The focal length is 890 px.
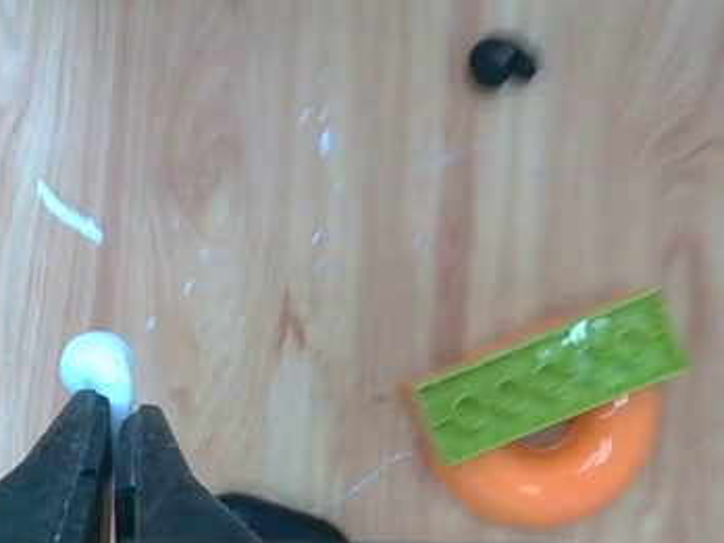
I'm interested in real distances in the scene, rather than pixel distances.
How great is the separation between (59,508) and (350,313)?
27.8 cm

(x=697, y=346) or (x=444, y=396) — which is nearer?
(x=444, y=396)

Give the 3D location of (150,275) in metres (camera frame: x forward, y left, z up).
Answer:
(0.351, 0.084, -0.001)

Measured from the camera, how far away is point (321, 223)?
366 mm

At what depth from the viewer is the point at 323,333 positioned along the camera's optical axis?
36.5 centimetres

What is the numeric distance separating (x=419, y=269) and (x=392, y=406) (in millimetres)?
56

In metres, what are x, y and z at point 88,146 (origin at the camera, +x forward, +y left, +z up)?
(0.347, 0.109, 0.051)

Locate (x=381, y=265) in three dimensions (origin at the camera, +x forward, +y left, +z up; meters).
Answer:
(0.371, -0.006, 0.002)

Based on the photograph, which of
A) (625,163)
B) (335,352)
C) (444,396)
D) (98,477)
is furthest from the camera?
(625,163)

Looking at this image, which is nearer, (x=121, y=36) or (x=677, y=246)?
(x=121, y=36)

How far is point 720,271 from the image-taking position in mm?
401

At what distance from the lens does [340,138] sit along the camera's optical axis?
36.9cm

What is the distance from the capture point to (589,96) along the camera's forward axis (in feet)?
1.29

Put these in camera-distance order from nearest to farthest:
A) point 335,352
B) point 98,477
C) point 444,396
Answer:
point 98,477 < point 444,396 < point 335,352

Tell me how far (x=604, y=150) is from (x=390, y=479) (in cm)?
15.8

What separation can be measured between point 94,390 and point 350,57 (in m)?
0.26

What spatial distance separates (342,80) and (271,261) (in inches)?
3.08

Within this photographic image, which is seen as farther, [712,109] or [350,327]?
[712,109]

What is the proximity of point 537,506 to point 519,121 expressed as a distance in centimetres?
15.2

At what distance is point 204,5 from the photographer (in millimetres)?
359

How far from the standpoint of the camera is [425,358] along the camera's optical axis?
1.226 ft

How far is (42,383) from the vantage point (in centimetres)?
33.9

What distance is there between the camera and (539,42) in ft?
1.27
